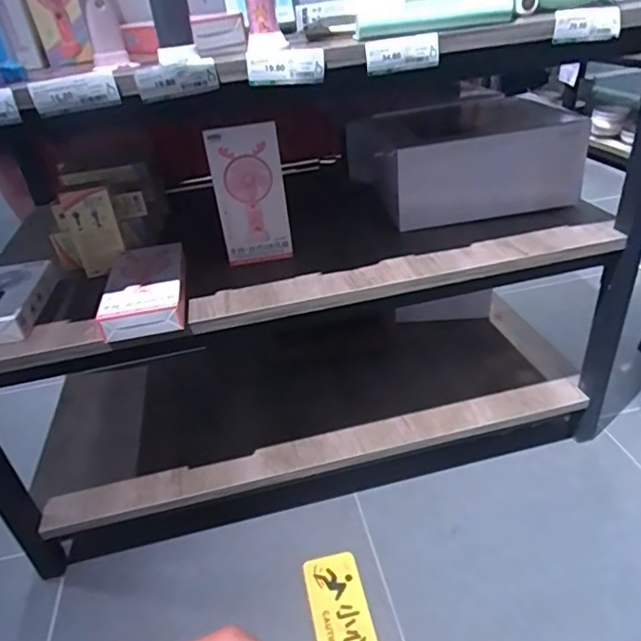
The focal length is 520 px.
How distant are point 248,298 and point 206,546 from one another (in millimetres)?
569

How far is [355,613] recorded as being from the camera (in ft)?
3.028

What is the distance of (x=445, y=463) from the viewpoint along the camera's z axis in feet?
3.739

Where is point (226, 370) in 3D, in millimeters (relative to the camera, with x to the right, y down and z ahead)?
(-242, 128, 1338)

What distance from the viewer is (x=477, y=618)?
34.92 inches

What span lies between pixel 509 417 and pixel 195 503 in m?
0.669

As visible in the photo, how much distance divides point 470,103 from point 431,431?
913 mm

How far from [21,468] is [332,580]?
1.136m

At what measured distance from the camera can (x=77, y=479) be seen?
1.213 m

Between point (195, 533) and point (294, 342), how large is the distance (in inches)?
19.92

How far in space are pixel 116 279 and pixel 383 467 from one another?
650mm

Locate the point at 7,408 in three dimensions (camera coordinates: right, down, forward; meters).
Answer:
(-0.944, 0.265, 1.573)

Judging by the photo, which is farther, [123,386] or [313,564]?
[123,386]

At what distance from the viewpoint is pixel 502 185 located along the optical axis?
3.319 feet

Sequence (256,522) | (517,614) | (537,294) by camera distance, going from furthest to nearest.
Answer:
(537,294)
(256,522)
(517,614)

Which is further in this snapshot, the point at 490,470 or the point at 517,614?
the point at 490,470

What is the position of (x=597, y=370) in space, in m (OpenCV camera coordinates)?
(0.585, 0.105, 1.099)

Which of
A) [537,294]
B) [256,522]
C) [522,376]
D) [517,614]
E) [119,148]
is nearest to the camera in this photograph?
[517,614]

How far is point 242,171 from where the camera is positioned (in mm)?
892

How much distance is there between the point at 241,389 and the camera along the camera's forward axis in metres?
1.367

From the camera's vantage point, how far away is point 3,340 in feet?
2.648

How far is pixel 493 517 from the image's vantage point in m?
1.043

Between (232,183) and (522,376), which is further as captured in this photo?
(522,376)
